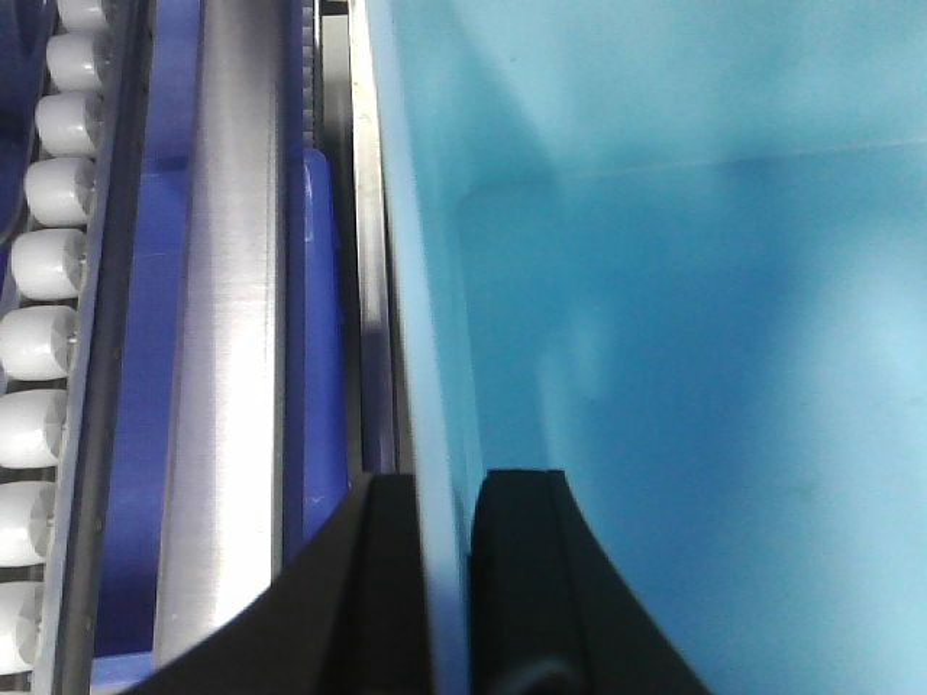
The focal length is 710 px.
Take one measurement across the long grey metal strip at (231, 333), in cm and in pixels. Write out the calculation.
Physical size ≈ 3.5 cm
Endpoints: (181, 329), (280, 337)
Size in pixels = √((280 - 181)² + (337 - 329)²) = 99 px
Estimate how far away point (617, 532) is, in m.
0.190
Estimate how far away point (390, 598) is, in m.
0.083
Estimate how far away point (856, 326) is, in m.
0.199
